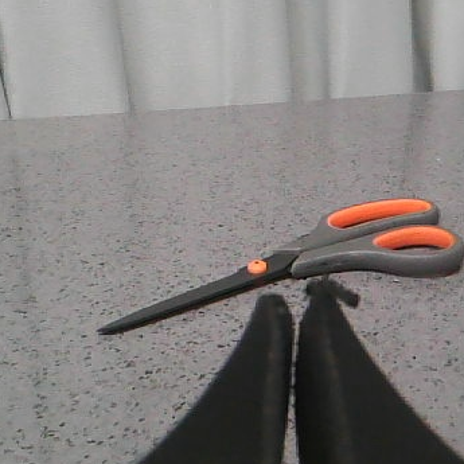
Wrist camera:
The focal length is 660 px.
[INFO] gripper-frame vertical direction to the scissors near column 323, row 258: down
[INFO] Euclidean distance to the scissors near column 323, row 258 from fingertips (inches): 9
